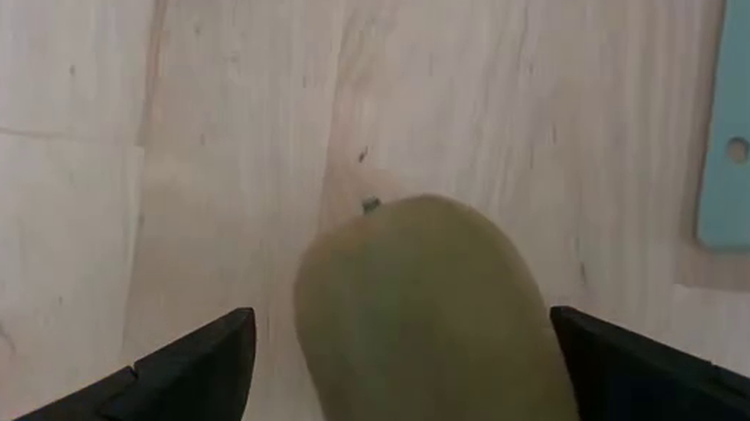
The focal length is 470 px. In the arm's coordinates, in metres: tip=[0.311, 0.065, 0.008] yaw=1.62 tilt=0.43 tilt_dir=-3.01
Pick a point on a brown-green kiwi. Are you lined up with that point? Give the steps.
Brown-green kiwi: at (433, 346)
Where the gripper would land: (400, 324)
Gap right in the image ≈ 0.005 m
Gap up in the image ≈ -0.002 m
Image right, in the arm's axes = (cos(yaw), sin(yaw)) = (cos(1.62), sin(1.62)) = (-0.049, 0.999)
Image up, in the arm's axes = (-sin(yaw), cos(yaw)) = (-0.999, -0.049)
Move = gap right × image right + gap up × image up = 0.005 × (-0.049, 0.999) + (-0.002) × (-0.999, -0.049) = (0.002, 0.005) m
Goal = tip + move = (0.311, 0.065) + (0.002, 0.005) = (0.313, 0.070) m
Distance to move = √(0.002² + 0.005²) = 0.005 m
Lined up (within 0.02 m)? 0.005 < 0.02, so yes
